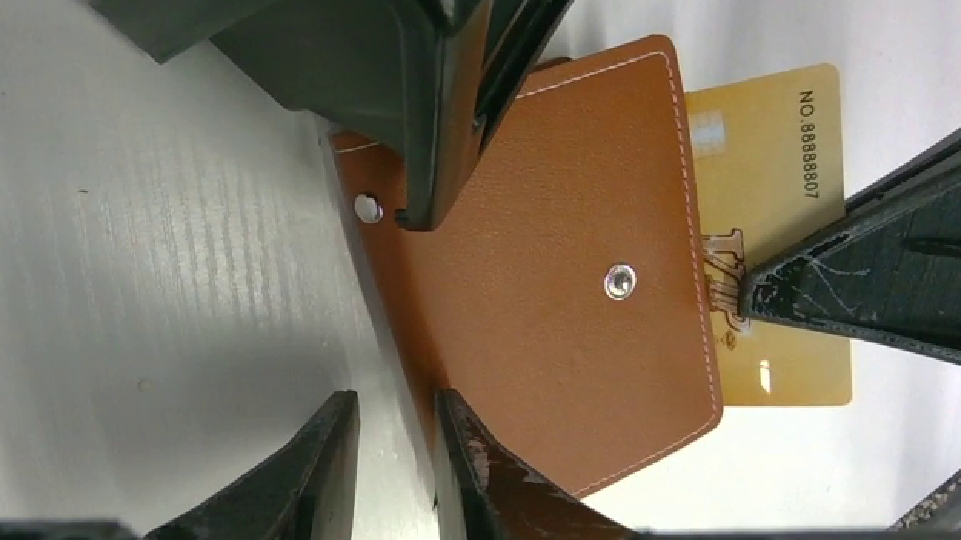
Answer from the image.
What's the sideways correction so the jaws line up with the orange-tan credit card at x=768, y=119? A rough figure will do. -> 3 inches to the right.
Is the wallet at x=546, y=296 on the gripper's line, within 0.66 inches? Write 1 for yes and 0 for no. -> 0
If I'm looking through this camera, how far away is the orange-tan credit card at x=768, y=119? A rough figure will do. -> 6 inches.
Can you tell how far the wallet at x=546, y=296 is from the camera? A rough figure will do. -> 6 inches.
